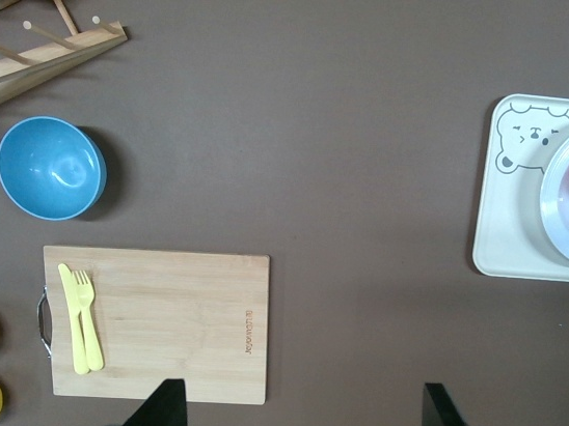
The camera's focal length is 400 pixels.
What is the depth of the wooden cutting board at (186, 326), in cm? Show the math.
True size: about 32.6 cm
Opposite edges: (52, 320), (266, 330)
Apparent size = sqrt((266 - 52)^2 + (330 - 320)^2) = 214 px
Depth = focal length * true size / apparent size = 400 * 32.6 / 214 = 60.9 cm
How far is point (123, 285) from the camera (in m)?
0.597
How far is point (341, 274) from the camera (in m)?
0.615
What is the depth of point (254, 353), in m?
0.620
